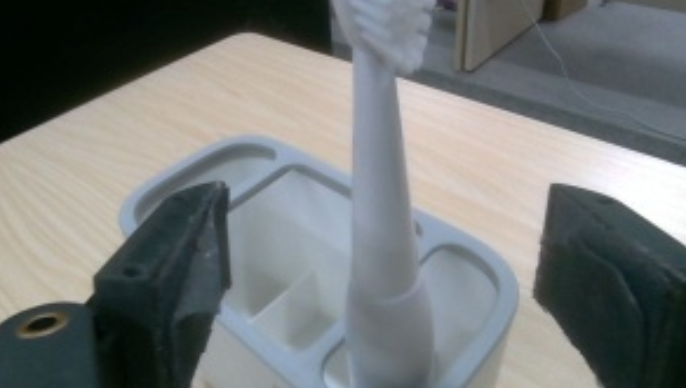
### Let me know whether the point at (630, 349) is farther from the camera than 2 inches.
yes

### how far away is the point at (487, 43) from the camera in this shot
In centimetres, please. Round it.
I'd say 170 centimetres.

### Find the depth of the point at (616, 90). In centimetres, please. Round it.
Somewhere near 152 centimetres.

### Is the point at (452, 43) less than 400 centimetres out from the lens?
yes

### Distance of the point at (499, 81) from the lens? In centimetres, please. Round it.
About 163 centimetres.

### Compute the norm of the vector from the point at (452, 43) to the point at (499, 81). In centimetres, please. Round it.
Roughly 30 centimetres in a straight line.

